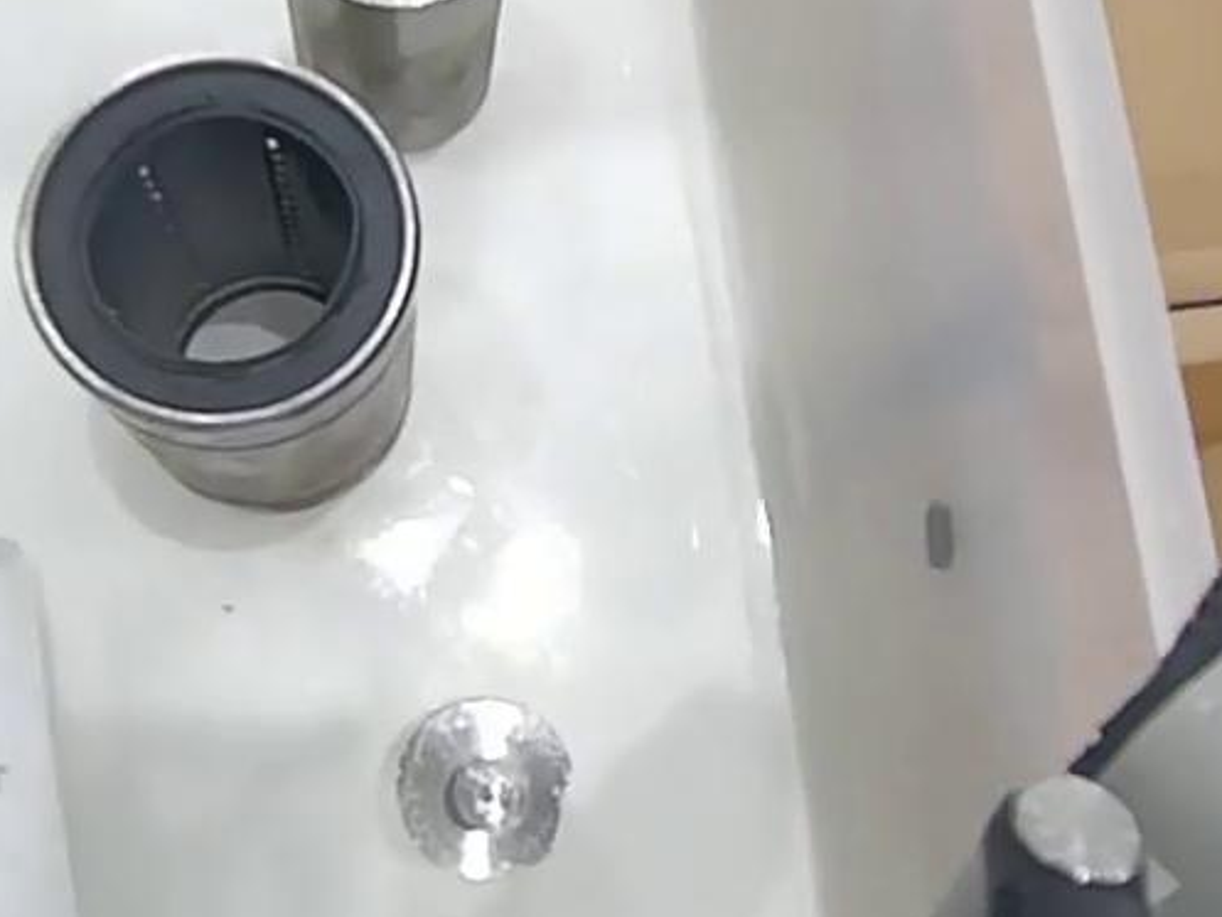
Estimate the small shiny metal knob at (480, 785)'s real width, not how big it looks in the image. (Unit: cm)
My estimate is 3.0 centimetres.
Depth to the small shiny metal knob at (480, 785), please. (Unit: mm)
I'd estimate 208 millimetres.
